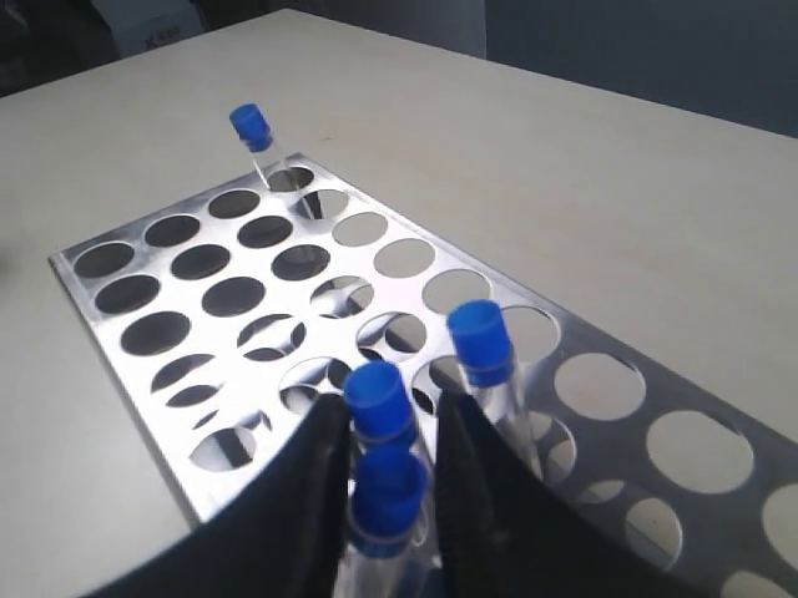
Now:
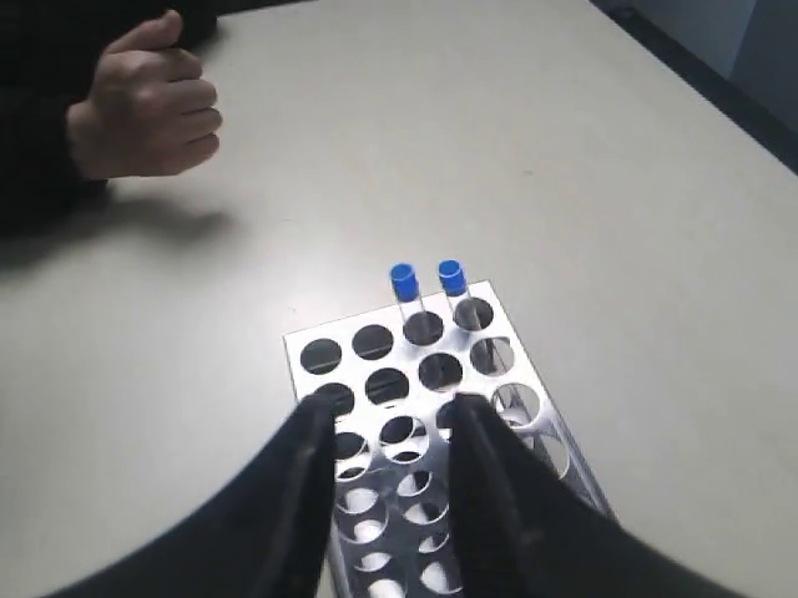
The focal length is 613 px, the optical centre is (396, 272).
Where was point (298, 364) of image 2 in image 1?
[75, 275]
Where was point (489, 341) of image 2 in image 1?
[311, 195]
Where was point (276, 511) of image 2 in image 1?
on the gripper
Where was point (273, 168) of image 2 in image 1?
[38, 200]
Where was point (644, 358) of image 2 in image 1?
[490, 235]
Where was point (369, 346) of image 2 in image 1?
[170, 238]
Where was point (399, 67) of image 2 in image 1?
[170, 97]
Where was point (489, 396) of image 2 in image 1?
[328, 234]
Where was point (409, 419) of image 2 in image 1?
[238, 282]
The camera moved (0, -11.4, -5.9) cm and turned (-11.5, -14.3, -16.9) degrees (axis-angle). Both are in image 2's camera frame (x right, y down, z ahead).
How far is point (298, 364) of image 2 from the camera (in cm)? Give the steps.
Same point in image 1: (75, 275)
Lens distortion: small
Corrected for the turn = (75, 275) rotated by (11.5, 14.3, 16.9) degrees = (272, 90)
Parallax in y = 90 - 364 = -274 px
Pixels from centre = 90 - 272 = -182 px
Depth = (focal length * move down - pixels from centre * move ahead) / parallax = (613 * (-11.4) - (-182) * (-5.9)) / (-274) = (-6988.2 - 1073.8) / (-274) = -8062 / (-274) = 29.4 cm
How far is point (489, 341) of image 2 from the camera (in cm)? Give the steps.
Same point in image 1: (311, 195)
Lens distortion: small
Corrected for the turn = (311, 195) rotated by (11.5, 14.3, 16.9) degrees = (509, 66)
Parallax in y = 66 - 341 = -275 px
Pixels from centre = 66 - 272 = -206 px
Depth = (focal length * move down - pixels from centre * move ahead) / parallax = (613 * (-11.4) - (-206) * (-5.9)) / (-275) = (-6988.2 - 1215.4) / (-275) = -8203.6 / (-275) = 29.8 cm
